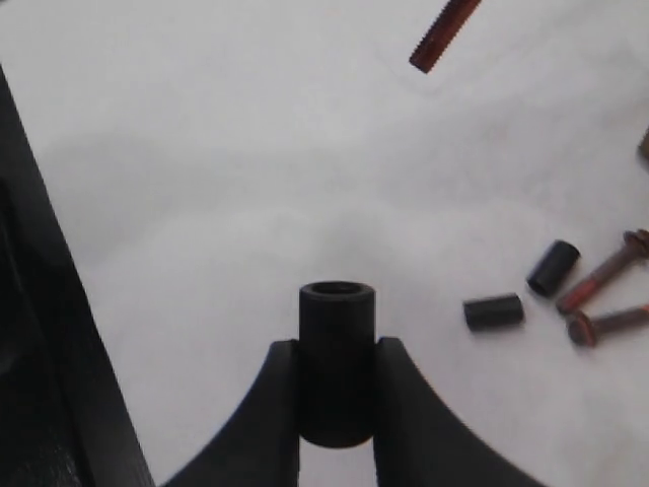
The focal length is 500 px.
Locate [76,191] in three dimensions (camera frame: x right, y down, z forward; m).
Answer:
(-0.217, -0.025, 0.429)

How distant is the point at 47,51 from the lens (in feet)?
1.648

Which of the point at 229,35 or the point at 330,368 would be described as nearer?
the point at 330,368

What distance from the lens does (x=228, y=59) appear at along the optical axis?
17.85 inches

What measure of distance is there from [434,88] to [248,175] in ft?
0.542

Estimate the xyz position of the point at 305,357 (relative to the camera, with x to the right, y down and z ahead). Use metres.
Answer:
(-0.005, 0.030, 0.109)

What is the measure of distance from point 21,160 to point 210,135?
18.1 centimetres

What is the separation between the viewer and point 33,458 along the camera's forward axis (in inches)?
13.51

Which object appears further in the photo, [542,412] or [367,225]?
[367,225]

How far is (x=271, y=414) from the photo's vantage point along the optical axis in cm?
8.4

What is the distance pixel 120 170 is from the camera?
0.427m

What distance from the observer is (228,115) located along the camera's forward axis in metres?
0.429

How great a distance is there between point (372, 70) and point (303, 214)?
0.141 m

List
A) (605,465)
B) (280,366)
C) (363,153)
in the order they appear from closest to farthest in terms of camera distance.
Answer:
1. (280,366)
2. (605,465)
3. (363,153)

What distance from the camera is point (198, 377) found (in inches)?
13.51

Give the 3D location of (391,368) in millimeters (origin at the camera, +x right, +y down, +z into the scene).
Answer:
(12, 29, 97)

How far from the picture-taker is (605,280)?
1.024 ft

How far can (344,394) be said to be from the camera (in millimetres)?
106

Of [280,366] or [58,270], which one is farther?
[58,270]

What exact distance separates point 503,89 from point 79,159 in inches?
14.33

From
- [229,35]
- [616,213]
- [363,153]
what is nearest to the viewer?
[616,213]

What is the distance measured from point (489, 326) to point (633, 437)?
95 mm

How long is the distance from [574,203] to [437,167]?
0.096 m
